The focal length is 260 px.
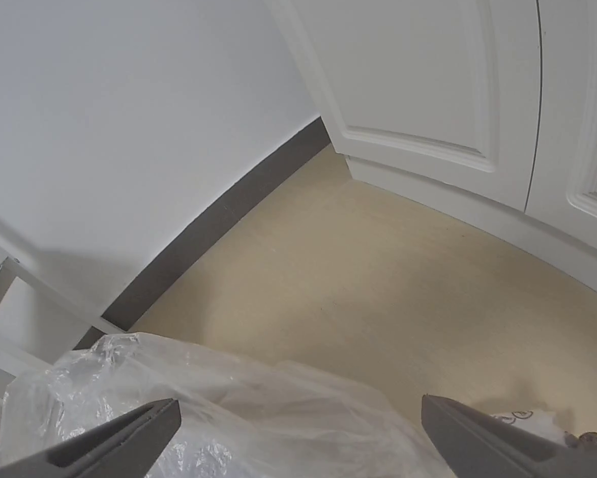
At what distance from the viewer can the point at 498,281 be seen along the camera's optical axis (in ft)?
1.094

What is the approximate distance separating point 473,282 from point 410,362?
15.6 centimetres

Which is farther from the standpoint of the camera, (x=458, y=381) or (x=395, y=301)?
(x=395, y=301)

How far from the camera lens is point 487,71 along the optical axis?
21.6 centimetres

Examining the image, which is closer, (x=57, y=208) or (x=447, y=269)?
(x=447, y=269)

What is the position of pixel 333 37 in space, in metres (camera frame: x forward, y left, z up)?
(0.343, -0.051, 0.301)

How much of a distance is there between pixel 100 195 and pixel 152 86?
10.57 inches

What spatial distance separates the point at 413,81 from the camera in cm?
30.4

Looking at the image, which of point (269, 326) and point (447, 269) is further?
point (269, 326)

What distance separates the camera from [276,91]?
66.2 centimetres

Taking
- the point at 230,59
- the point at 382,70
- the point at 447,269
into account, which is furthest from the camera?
the point at 230,59

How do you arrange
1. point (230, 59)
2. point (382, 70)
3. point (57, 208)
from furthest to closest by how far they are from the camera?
point (230, 59) > point (57, 208) > point (382, 70)

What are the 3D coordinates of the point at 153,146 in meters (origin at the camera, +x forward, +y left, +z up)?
(0.547, 0.329, 0.218)

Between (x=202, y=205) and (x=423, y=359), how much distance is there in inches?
23.94

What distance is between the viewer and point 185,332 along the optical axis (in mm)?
548

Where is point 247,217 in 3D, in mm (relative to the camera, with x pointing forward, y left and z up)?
(741, 144, 63)

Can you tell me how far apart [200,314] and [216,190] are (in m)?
0.322

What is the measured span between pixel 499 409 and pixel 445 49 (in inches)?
16.49

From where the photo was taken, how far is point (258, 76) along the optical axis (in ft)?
2.026

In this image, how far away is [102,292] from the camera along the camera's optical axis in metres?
0.583

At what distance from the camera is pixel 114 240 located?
56.5cm

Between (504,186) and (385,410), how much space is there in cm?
33.5

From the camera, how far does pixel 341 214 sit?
0.580m
